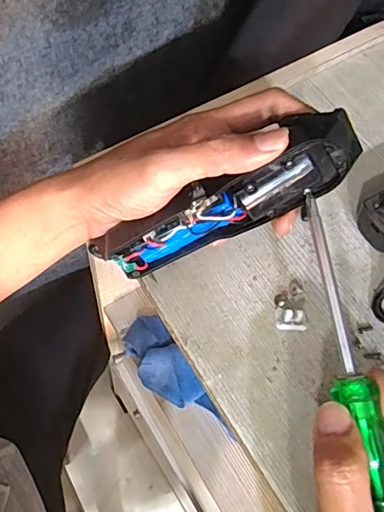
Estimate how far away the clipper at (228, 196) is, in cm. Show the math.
Edge pixels: (94, 256), (350, 122)
True span ≈ 17.4 cm
Span in pixels = sqrt((350 - 94)^2 + (256 - 122)^2) = 289 px
Focal length ≈ 500 px
Depth = focal length * true span / span in pixels = 500 * 17.4 / 289 = 30.1 cm
